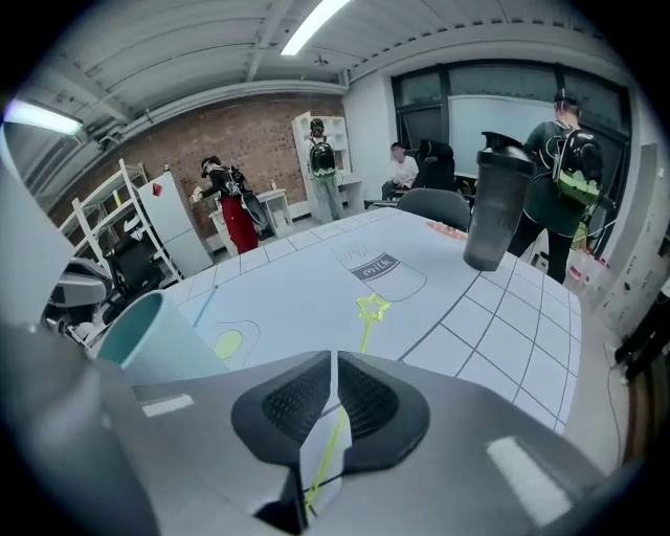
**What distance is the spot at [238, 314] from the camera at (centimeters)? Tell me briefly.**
About 22.3 centimeters.

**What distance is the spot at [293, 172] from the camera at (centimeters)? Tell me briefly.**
About 272.9 centimeters.

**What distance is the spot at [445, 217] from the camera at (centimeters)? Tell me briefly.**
About 76.9 centimeters.

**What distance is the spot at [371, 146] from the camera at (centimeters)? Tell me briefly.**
About 252.7 centimeters.

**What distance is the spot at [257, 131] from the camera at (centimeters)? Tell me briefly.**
About 203.7 centimeters.

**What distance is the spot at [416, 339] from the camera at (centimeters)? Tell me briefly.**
About 15.5 centimeters.

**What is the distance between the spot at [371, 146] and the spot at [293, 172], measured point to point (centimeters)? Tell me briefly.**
Straight line: 158.3 centimeters.

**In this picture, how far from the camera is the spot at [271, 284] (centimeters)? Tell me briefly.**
About 27.3 centimeters from the camera.

